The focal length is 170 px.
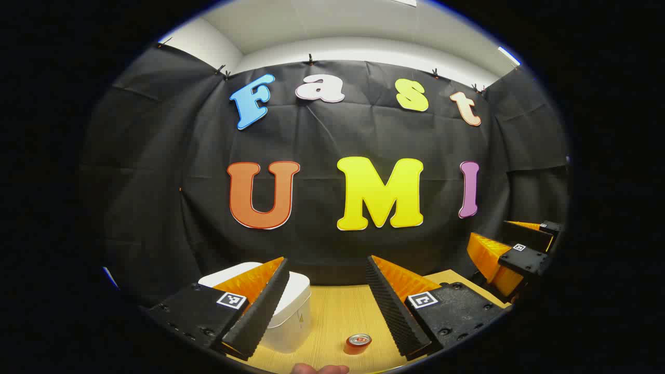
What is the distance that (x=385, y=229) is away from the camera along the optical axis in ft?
1.856

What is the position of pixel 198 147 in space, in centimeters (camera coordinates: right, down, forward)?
(-61.0, -22.4, 54.8)

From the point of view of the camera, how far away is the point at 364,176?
1.875 ft

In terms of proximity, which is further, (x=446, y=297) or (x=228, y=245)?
(x=228, y=245)

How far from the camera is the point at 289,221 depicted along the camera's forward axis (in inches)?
22.49

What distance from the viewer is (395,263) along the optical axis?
1.883 feet

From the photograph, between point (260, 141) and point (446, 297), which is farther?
point (260, 141)

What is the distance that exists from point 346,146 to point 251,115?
453mm

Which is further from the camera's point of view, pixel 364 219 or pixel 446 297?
pixel 364 219

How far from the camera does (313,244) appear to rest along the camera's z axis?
568 mm

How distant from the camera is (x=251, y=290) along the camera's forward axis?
0.078 m

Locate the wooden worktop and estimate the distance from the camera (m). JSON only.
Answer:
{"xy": [332, 317], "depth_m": 0.413}

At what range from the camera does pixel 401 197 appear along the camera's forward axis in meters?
0.567

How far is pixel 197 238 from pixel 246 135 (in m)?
0.560

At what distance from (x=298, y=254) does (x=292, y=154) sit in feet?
1.386

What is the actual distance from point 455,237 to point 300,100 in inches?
38.29

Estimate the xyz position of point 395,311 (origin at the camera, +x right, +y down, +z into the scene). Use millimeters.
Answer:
(34, 74, 62)

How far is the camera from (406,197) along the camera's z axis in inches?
22.32
